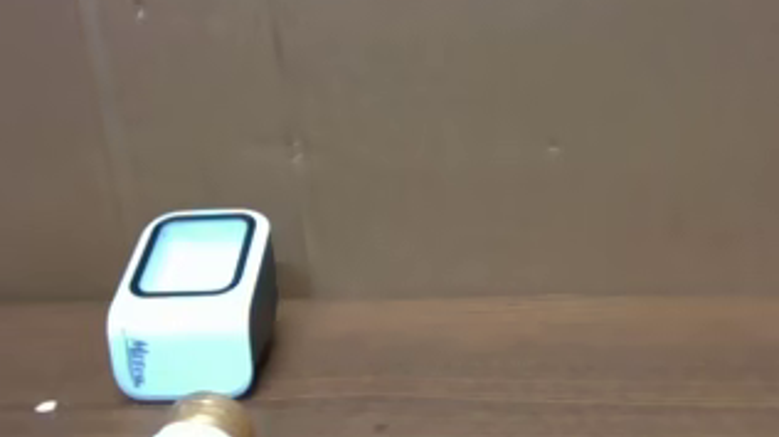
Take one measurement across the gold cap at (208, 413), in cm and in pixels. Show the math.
True span ≈ 4.1 cm
Edge pixels: (181, 400), (253, 434)
Span in the image = √((253 − 181)² + (434 − 400)²) = 80 px
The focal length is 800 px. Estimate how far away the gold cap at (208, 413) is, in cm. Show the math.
Distance = focal length × true span / span in the image = 800 × 4.1 / 80 = 41.0 cm
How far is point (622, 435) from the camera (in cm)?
45.5
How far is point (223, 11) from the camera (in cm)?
57.0
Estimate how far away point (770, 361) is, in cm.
52.5
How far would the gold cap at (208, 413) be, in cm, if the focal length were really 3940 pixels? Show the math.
Distance = focal length × true span / span in the image = 3940 × 4.1 / 80 = 201.9 cm
